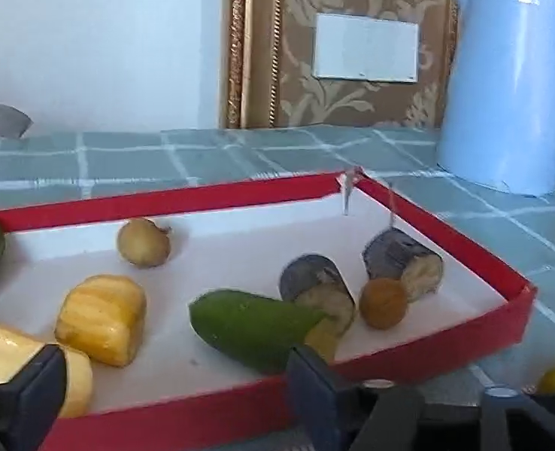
<question>At what distance from the camera does the surface at [138, 166] appear?
[1] 90 cm
[2] 159 cm
[3] 51 cm</question>
<answer>[3]</answer>
<question>In this picture, how far from the camera is the surface at [142, 300]?
[1] 26 cm
[2] 15 cm
[3] 9 cm</question>
<answer>[1]</answer>
<question>Tell which is farther away: the surface at [398, 44] or the surface at [205, 370].
[1] the surface at [398, 44]
[2] the surface at [205, 370]</question>
<answer>[1]</answer>
<question>Based on this photo, what's the distance between the surface at [138, 166] and the surface at [272, 199]?
[1] 10 cm
[2] 44 cm
[3] 27 cm
[4] 17 cm</question>
<answer>[4]</answer>
<question>Which lies at the greater depth: the surface at [272, 199] or the surface at [277, 163]?
[1] the surface at [277, 163]
[2] the surface at [272, 199]</question>
<answer>[1]</answer>
<question>Based on this photo, what's the distance between the surface at [277, 163] and the surface at [125, 120]?
[1] 19 cm
[2] 55 cm
[3] 11 cm
[4] 32 cm</question>
<answer>[4]</answer>
